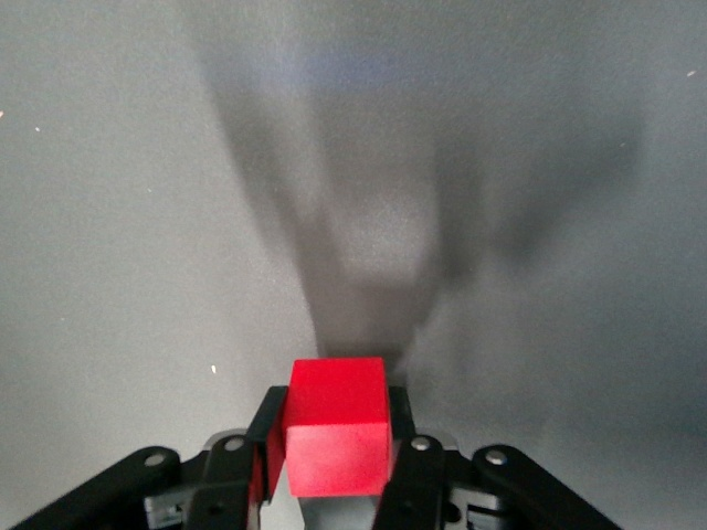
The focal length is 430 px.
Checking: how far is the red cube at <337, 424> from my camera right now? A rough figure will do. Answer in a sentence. The estimated depth of the red cube at <337, 424> from the camera is 137 millimeters.
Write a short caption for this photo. Robot gripper holding a red cube
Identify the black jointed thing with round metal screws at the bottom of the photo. It is the robot's gripper.
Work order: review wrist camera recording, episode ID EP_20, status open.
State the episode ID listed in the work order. The episode ID listed in the work order is EP_20.
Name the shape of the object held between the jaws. A cube
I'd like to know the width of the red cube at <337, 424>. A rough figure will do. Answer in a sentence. Side to side, the width of the red cube at <337, 424> is about 34 millimeters.
